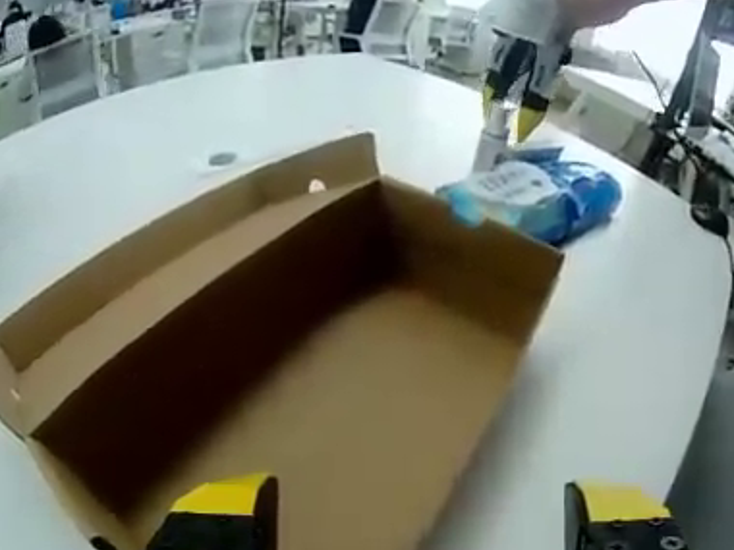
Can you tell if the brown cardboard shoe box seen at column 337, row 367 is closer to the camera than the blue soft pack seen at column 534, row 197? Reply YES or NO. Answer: YES.
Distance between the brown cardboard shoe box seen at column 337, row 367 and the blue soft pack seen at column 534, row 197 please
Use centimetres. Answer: 24.3 centimeters.
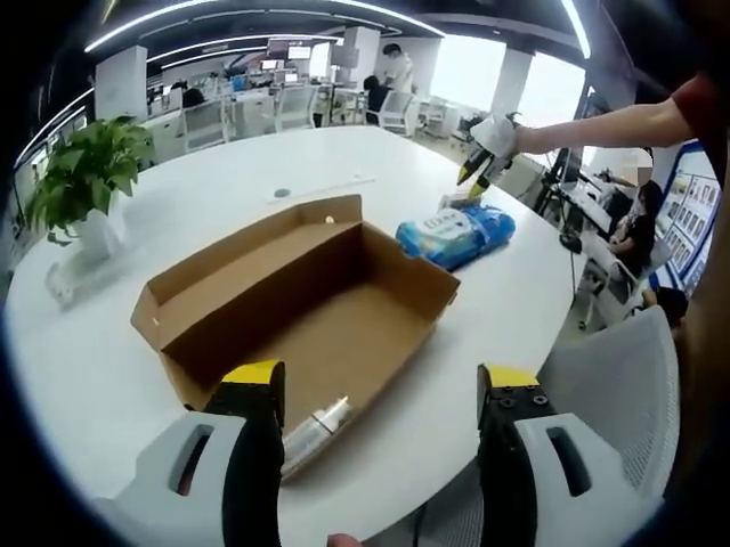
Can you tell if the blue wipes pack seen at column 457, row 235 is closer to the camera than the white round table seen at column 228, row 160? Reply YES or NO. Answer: YES.
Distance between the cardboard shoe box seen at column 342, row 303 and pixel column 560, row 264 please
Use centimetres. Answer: 54.6 centimeters.
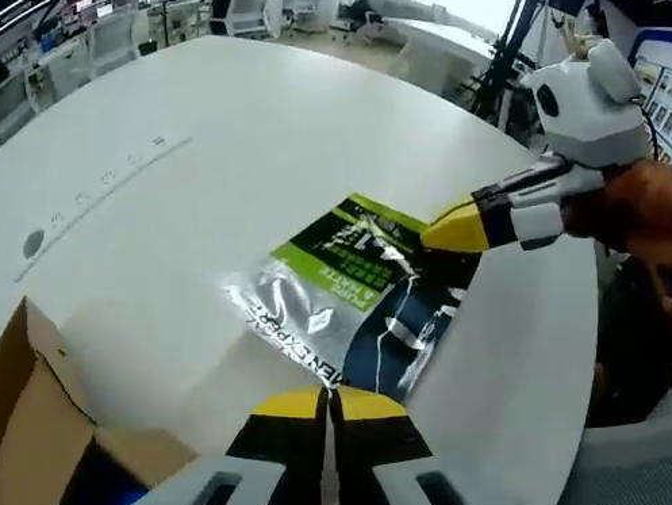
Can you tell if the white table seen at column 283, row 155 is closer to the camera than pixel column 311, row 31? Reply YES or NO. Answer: YES.
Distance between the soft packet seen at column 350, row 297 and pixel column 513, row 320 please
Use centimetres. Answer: 17.5 centimeters.
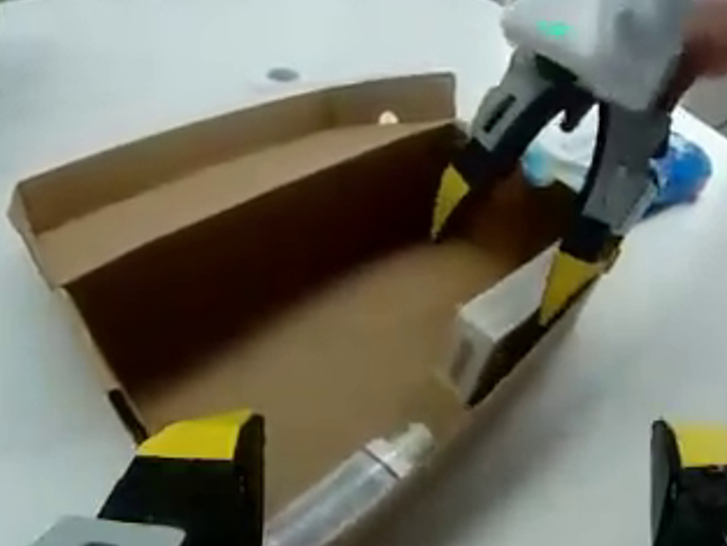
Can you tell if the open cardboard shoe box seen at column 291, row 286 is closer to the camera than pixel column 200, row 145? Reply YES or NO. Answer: YES.
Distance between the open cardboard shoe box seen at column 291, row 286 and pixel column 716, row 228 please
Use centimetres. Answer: 47.1 centimeters.
